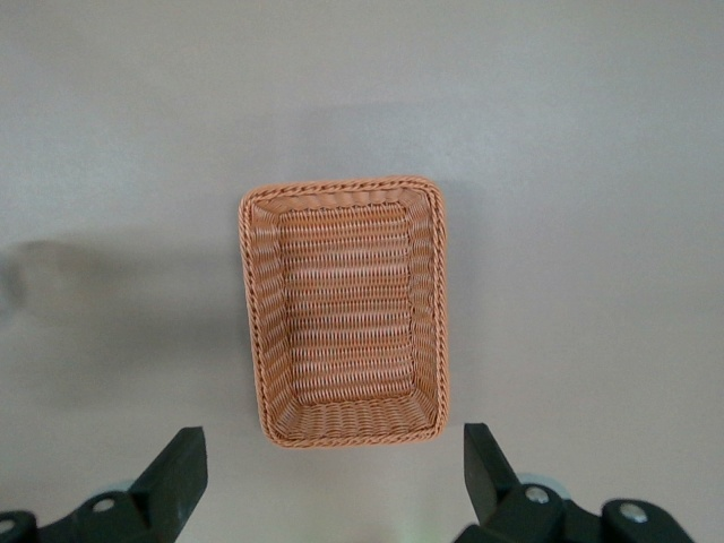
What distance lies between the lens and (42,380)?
619 millimetres

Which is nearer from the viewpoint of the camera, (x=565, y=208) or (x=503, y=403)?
(x=565, y=208)

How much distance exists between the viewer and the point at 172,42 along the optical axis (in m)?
0.540

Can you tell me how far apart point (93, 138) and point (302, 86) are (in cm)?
28.0

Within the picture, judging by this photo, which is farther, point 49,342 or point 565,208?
point 49,342

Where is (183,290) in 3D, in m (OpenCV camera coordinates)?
(-0.247, 0.023, 0.595)

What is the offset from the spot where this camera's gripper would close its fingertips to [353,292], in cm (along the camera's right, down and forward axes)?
(-0.4, -3.4, 42.7)

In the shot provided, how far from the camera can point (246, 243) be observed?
0.528 meters

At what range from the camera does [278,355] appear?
1.920 ft

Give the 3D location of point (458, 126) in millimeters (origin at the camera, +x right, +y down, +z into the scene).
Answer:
(119, -187, 554)

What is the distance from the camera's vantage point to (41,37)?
0.541 metres

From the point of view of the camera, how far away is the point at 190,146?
0.562m

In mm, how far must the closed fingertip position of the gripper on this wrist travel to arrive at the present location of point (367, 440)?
440

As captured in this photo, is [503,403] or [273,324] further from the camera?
[503,403]

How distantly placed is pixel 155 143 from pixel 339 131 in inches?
9.41

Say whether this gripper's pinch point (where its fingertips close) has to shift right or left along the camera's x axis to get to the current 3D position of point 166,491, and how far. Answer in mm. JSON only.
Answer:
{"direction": "left", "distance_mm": 43}

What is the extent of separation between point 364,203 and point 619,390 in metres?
0.445

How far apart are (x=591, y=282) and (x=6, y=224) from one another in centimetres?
79.0

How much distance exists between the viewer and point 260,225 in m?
0.546

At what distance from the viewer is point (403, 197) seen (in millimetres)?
543

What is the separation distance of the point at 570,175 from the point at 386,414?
1.313 feet

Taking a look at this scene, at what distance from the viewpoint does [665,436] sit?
0.626 m

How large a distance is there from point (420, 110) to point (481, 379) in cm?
37.2

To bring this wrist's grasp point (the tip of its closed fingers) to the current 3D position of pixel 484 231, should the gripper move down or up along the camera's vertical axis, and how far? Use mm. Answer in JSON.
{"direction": "up", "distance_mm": 115}

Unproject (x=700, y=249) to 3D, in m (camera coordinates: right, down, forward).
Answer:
(0.447, -0.032, 0.577)
